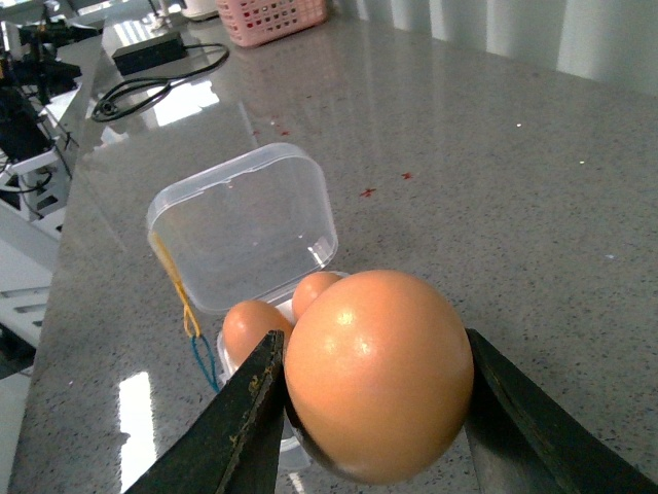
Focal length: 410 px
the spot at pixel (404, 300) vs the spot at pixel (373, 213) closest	the spot at pixel (404, 300)
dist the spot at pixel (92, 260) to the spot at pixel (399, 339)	44.3 centimeters
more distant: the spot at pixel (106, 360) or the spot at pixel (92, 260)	the spot at pixel (92, 260)
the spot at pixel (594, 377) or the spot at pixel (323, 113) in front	the spot at pixel (594, 377)
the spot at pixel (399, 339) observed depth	7.5 centimeters
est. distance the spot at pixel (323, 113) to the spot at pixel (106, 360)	42.6 centimeters
